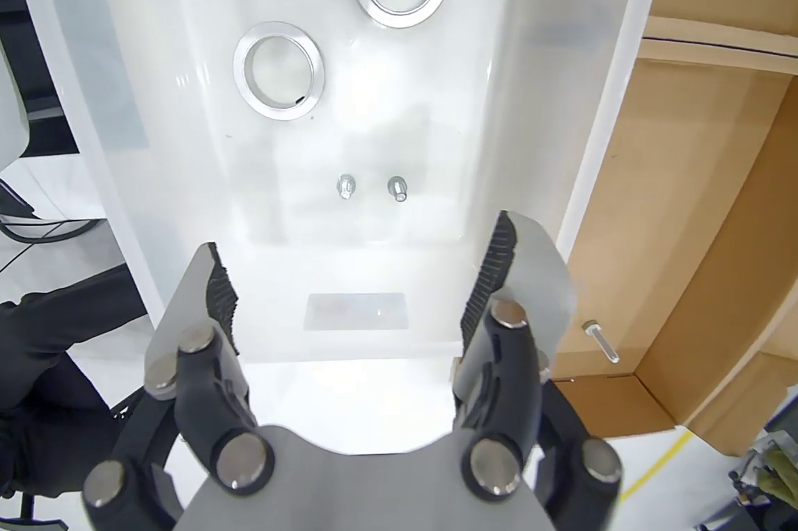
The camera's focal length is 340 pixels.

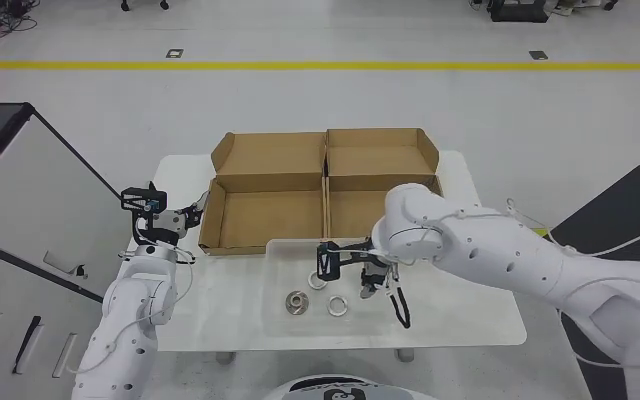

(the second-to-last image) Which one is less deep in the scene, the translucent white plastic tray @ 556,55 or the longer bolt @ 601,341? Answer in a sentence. I'd say the translucent white plastic tray.
